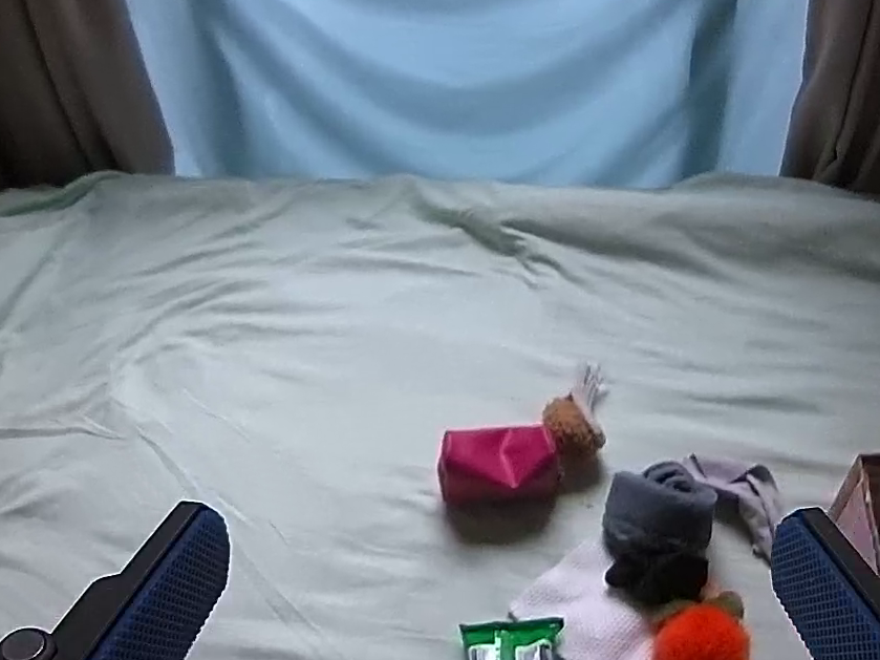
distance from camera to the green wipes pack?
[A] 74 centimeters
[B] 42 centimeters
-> B
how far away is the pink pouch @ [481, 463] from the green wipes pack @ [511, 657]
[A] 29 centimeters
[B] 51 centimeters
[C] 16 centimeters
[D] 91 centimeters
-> C
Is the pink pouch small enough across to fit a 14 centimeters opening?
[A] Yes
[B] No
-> A
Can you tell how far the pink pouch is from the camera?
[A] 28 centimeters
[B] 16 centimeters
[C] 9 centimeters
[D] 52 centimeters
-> D
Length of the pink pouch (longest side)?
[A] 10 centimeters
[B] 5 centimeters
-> A
